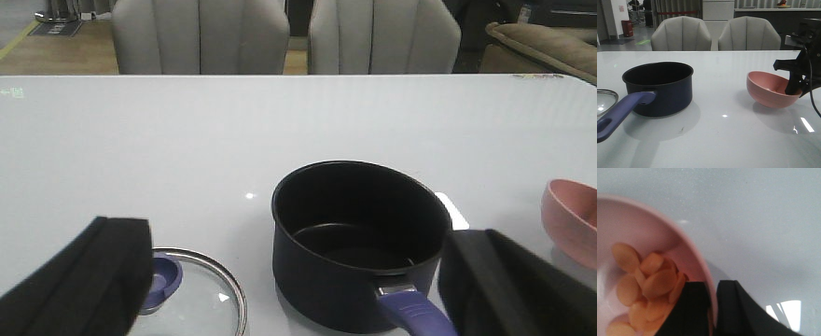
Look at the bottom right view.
In this image, which is closer: the point at (611,238) or the point at (727,282)?
Answer:
The point at (727,282)
Depth of the ham located at (646,287) minus depth of the point at (718,285), in m?
Answer:
Roughly 0.026 m
Taking 0.08 m as the threshold, is the point at (671,243) beyond it from the camera? Answer yes or no.
Answer:
Yes
What distance is the point at (798,179) from the camera at, in m?
Answer:
Roughly 0.137 m
